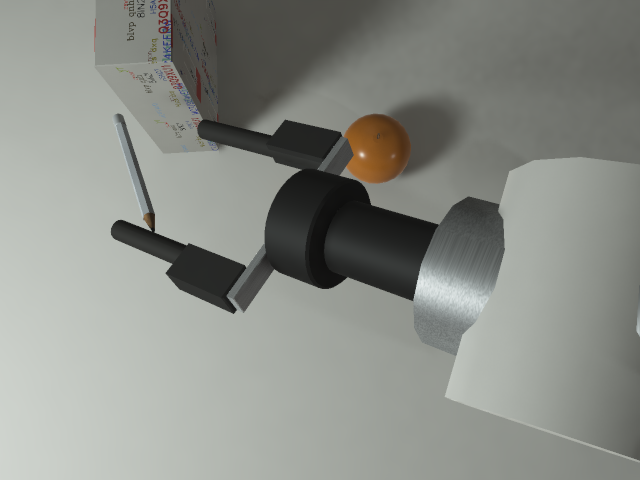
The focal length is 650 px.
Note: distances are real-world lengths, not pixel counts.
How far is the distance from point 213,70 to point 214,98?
0.031 m

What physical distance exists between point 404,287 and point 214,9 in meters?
0.505

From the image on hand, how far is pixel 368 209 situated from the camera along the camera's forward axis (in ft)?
1.187

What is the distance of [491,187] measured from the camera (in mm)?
689

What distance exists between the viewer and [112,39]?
504 millimetres

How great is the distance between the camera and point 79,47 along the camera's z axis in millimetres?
730

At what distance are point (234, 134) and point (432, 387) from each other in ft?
1.117

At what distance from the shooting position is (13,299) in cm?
67.7

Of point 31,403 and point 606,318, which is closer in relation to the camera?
point 606,318

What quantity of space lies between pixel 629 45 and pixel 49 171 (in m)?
0.647

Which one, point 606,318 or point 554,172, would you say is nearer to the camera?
point 606,318

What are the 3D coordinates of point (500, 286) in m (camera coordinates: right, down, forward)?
(0.079, 0.020, 0.286)

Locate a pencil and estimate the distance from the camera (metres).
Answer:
(134, 171), 0.472 metres

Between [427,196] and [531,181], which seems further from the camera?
[427,196]

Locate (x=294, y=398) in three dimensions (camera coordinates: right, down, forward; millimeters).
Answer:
(-25, 158, 652)

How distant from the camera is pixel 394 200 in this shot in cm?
68.9

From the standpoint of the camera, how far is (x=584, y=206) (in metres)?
0.272

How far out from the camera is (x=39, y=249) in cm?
68.7
